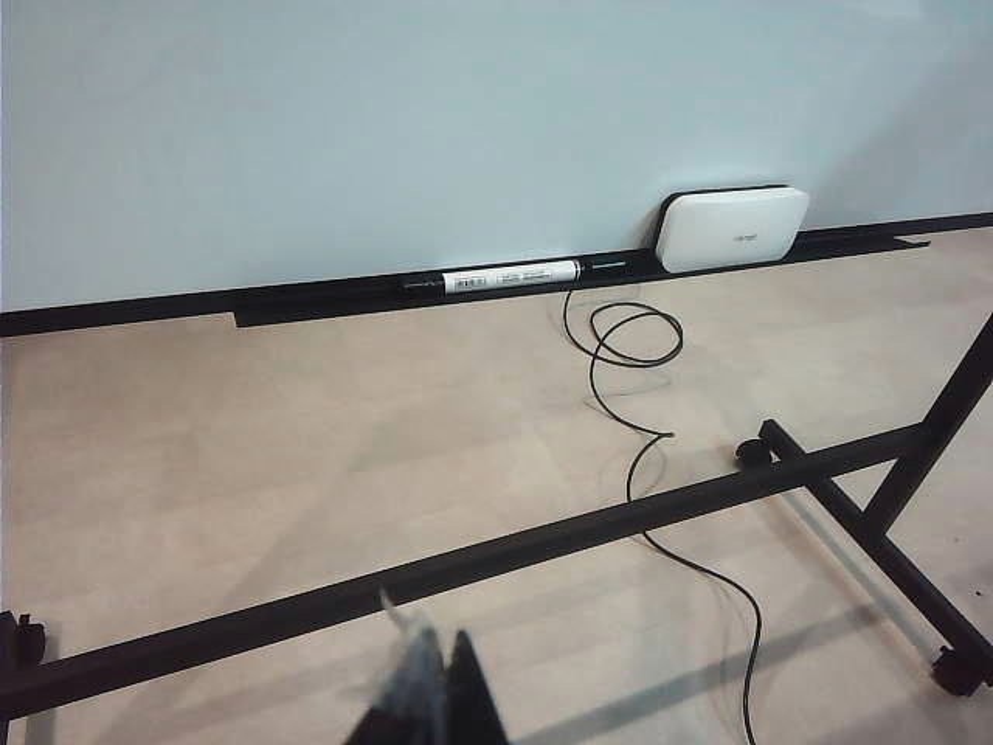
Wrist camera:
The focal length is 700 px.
how much do we translate the arm in the plane perpendicular to the gripper's axis to target the whiteboard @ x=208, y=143
Answer:
16.2 centimetres to the left, then 0.1 centimetres up
What is the forward (approach-axis) distance from the jaw tips to the whiteboard?
Answer:
34.1 centimetres
